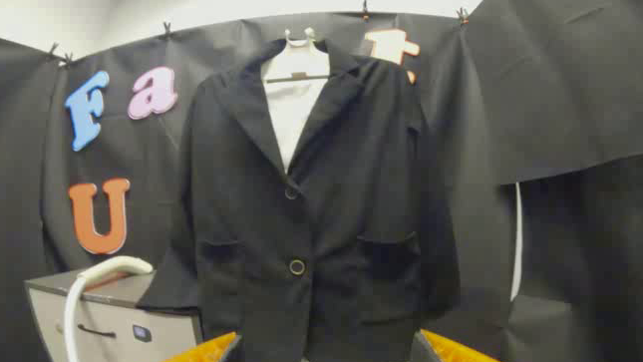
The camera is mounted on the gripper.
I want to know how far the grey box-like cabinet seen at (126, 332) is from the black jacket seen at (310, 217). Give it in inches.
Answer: Somewhere around 17.6 in.
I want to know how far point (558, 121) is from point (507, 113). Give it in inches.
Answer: Somewhere around 8.8 in.
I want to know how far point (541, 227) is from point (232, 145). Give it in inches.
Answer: Somewhere around 34.2 in.
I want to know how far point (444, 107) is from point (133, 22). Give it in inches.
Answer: Somewhere around 64.0 in.
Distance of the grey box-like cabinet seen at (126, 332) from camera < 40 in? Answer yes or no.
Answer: Yes
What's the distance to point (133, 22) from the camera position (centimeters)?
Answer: Roughly 129.4 cm.
